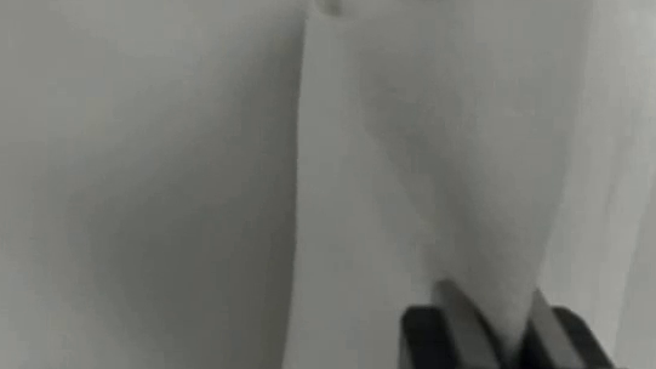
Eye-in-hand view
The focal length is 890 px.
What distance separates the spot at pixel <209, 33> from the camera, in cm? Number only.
23.6

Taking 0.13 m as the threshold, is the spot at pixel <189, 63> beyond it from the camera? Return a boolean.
true

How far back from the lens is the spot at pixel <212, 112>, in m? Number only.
0.241

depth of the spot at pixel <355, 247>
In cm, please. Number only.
20.9

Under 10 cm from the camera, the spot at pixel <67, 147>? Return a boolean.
false

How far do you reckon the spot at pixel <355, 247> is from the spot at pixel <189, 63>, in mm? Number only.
69

